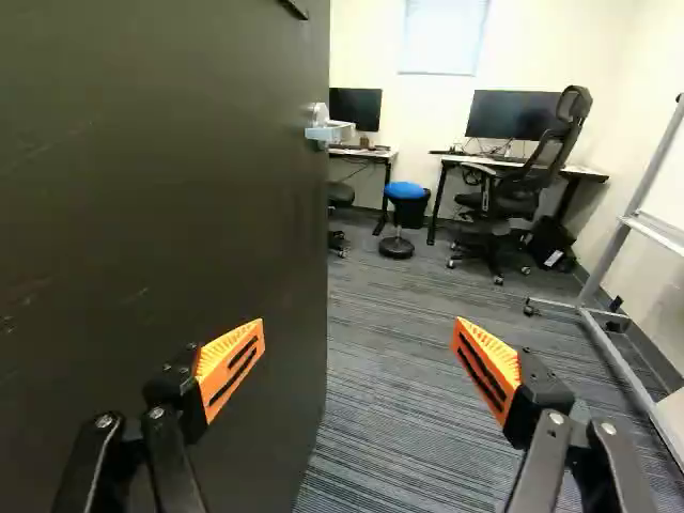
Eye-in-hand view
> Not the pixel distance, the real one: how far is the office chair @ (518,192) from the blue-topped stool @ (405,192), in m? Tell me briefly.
Measured in 3D, the distance from the office chair @ (518,192) to the blue-topped stool @ (405,192) is 0.764 meters.
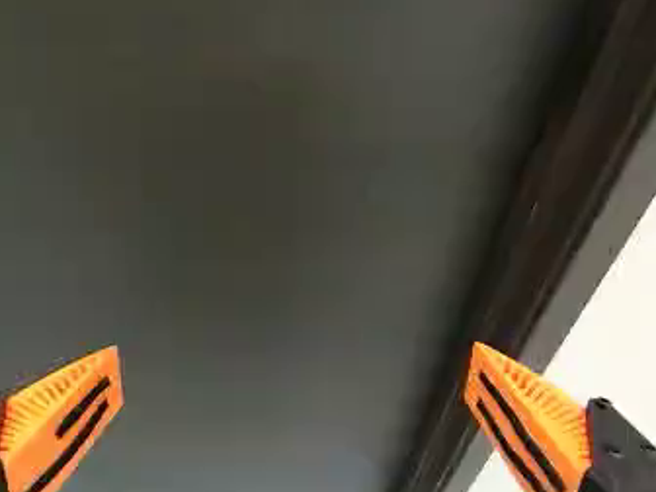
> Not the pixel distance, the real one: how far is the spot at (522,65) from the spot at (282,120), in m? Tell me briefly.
Measured in 3D, the distance from the spot at (522,65) to the spot at (282,120) is 0.191 meters.
